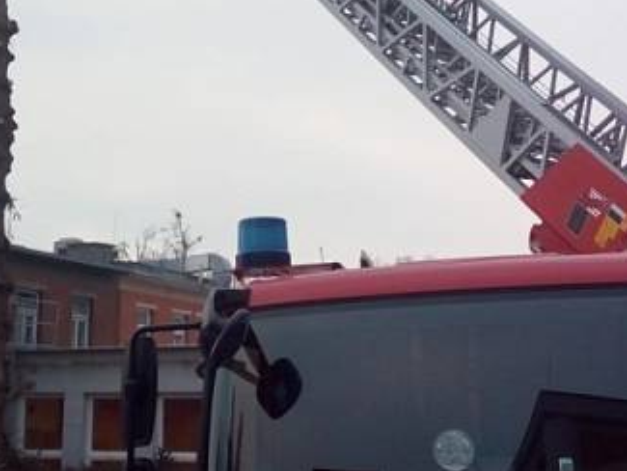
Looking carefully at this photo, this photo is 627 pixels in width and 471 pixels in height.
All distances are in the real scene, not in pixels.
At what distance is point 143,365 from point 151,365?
0.03 meters

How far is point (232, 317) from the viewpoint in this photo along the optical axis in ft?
16.9

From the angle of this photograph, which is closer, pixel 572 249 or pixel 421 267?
pixel 421 267

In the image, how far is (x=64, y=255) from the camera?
112ft

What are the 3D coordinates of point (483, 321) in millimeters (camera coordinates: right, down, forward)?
(622, 312, 4894)

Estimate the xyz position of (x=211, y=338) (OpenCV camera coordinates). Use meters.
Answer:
(-0.42, 0.42, 5.36)

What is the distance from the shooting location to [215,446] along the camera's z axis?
506 centimetres

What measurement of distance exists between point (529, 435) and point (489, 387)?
8.9 inches

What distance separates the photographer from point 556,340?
4810 millimetres

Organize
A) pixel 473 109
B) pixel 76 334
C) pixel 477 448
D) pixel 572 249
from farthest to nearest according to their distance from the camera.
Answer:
pixel 76 334, pixel 473 109, pixel 572 249, pixel 477 448

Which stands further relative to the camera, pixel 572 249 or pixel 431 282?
pixel 572 249

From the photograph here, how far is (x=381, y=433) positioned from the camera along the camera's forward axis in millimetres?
4784

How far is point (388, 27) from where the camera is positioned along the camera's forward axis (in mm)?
13631

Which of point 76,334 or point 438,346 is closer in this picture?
point 438,346

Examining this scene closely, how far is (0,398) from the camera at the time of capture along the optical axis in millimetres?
16714

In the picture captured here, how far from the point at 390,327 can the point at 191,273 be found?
33.7 metres

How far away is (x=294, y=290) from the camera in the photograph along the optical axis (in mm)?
5237

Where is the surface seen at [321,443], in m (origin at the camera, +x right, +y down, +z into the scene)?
(0.02, 0.75, 4.83)

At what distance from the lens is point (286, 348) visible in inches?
200

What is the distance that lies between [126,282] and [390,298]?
98.5ft

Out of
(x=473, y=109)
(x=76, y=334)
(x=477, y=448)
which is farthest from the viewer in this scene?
(x=76, y=334)

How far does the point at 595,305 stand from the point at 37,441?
80.4ft

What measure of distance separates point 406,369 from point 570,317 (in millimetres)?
624
